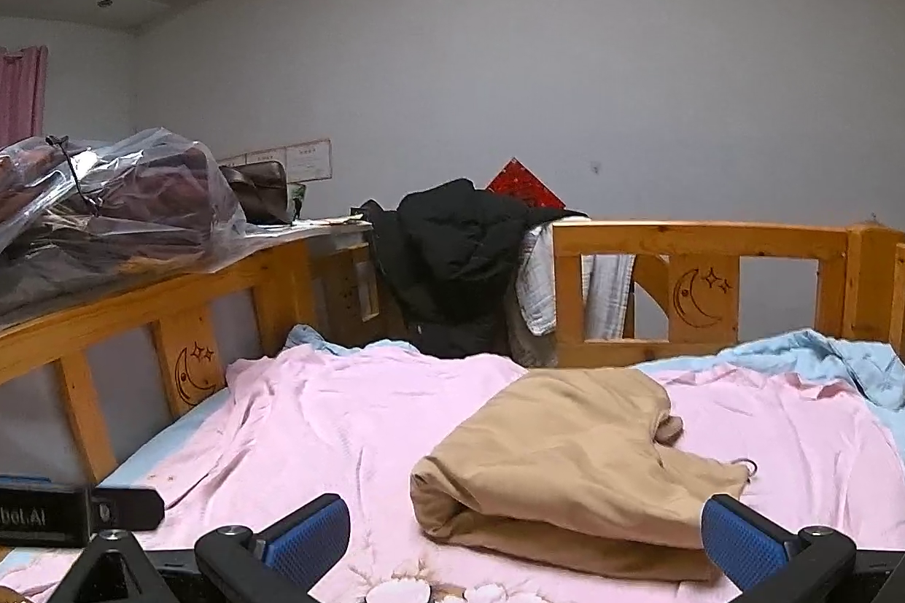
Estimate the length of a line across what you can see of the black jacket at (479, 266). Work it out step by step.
Physical size ~ 38.5 cm
Endpoints: (458, 179), (497, 337)
Size in the image = sqrt((497 - 458)**2 + (337 - 179)**2) = 163 px
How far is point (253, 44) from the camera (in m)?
2.422
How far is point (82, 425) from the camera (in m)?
0.511
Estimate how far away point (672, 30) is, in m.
2.053
